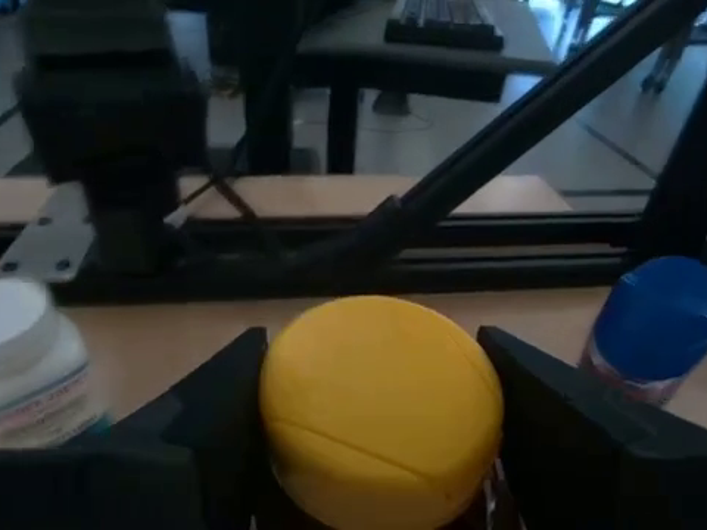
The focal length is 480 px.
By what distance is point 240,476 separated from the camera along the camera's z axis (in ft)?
0.258

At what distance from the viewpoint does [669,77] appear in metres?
3.750

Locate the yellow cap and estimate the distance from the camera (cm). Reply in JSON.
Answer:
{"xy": [382, 408], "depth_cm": 8.0}

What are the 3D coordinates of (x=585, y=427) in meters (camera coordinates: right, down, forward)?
(0.032, 0.023, 0.067)

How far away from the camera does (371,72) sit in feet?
2.100

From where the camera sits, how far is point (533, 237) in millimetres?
350

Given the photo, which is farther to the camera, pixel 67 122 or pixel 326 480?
pixel 67 122

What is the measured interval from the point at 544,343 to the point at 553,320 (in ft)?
0.081

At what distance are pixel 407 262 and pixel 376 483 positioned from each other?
0.243m

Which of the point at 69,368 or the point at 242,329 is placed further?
the point at 242,329

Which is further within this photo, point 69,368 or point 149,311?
point 149,311

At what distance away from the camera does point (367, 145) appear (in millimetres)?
2488

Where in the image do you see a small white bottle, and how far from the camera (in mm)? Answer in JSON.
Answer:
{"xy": [9, 365], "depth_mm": 159}

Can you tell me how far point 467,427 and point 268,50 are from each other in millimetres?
673

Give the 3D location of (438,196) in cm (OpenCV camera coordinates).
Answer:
(4.8, -3.9, 27.8)

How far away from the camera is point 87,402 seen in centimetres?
19.0

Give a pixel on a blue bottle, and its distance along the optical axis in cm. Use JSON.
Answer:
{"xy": [654, 330], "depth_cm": 18.3}

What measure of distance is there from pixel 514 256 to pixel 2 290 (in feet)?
0.948

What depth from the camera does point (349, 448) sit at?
7.7 centimetres

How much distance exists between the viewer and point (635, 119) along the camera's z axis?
9.980 ft
